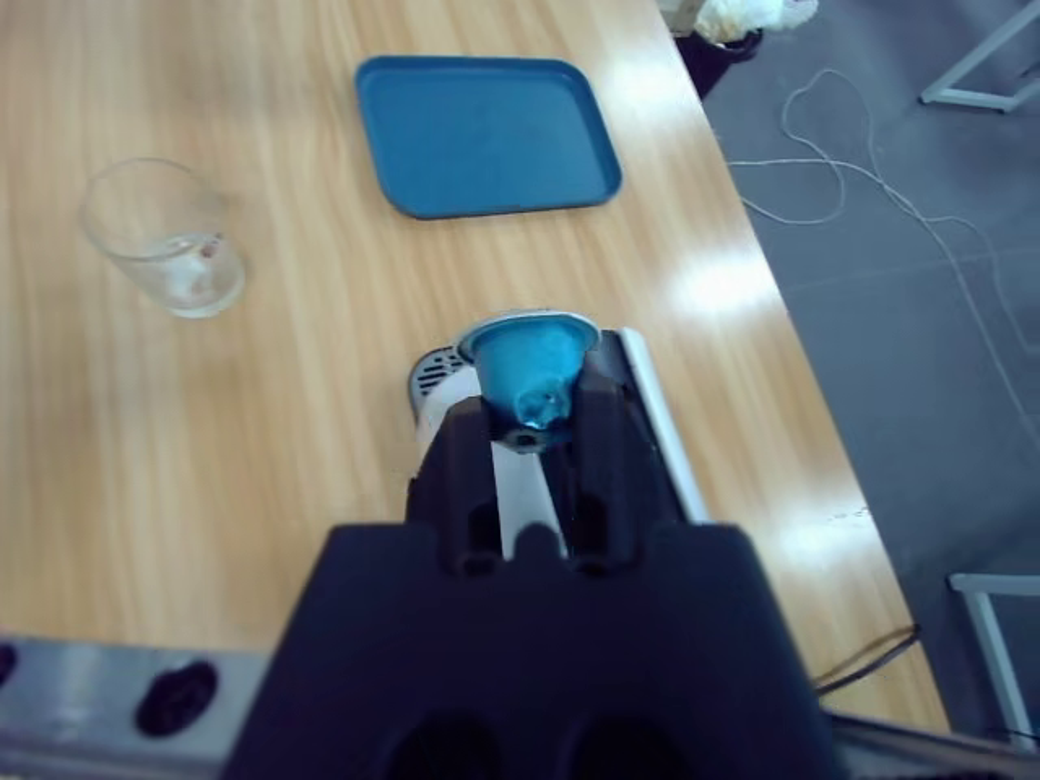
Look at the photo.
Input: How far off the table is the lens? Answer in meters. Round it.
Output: 0.38
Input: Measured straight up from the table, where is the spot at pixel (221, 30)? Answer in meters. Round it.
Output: 0.00
